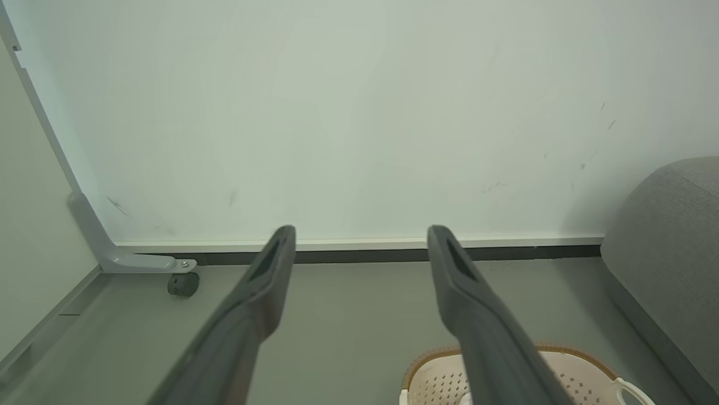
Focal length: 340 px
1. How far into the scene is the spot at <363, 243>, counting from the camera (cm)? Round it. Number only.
76
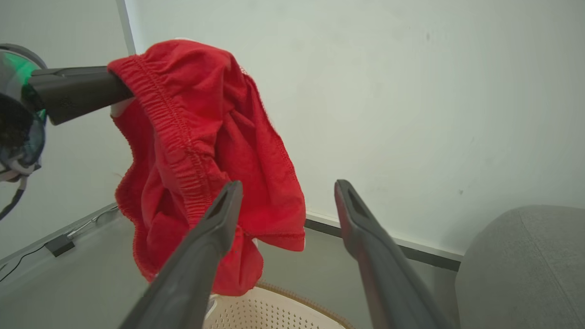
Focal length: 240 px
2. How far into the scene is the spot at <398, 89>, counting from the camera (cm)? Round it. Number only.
53
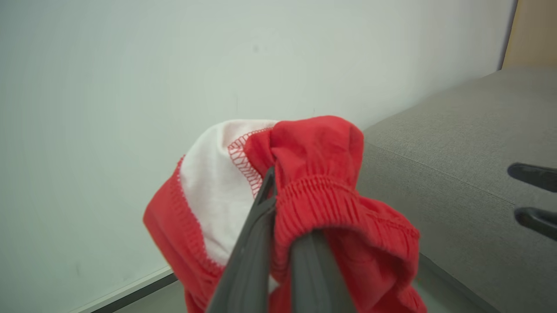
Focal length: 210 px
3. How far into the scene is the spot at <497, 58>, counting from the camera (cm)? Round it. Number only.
102
